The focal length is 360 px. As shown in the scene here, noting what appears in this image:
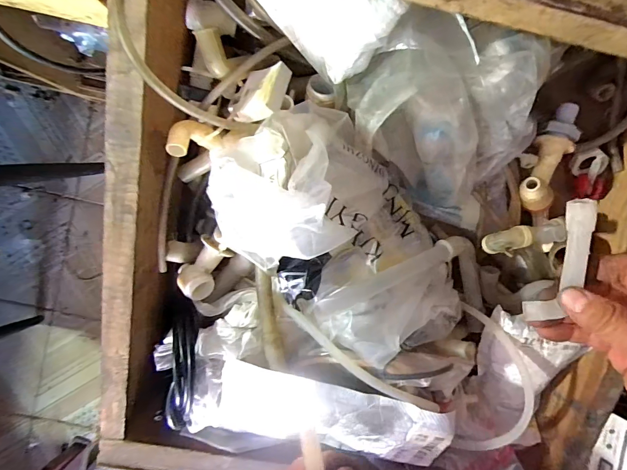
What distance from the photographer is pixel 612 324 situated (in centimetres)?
21.6

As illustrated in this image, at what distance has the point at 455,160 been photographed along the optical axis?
255 mm

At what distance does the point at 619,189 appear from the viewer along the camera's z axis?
11.43 inches

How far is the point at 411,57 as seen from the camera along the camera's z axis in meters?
0.220

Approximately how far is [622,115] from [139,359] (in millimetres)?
450

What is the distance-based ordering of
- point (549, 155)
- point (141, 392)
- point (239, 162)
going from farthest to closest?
1. point (141, 392)
2. point (549, 155)
3. point (239, 162)

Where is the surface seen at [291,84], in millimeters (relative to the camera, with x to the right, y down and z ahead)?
(-16, -117, 283)

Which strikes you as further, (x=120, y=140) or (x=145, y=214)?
(x=145, y=214)

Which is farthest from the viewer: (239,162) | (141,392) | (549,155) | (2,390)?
(2,390)

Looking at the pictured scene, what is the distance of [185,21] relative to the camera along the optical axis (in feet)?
0.890

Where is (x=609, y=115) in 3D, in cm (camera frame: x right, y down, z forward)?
(24.8, -10.0, 28.7)

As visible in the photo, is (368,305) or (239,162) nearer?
(239,162)

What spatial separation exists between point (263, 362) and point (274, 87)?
22.1 centimetres

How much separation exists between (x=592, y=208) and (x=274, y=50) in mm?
250

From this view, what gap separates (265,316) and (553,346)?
0.242m

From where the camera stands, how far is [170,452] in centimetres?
32.8

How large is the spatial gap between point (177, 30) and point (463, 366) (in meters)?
0.343

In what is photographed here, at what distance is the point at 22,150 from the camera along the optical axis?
3.218 ft

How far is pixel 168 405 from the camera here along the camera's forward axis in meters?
0.305

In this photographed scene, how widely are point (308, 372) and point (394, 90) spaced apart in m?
0.233

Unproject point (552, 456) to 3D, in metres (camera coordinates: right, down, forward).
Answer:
(0.221, 0.205, 0.322)

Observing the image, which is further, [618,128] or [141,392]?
[141,392]

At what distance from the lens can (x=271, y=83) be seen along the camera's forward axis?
0.258m
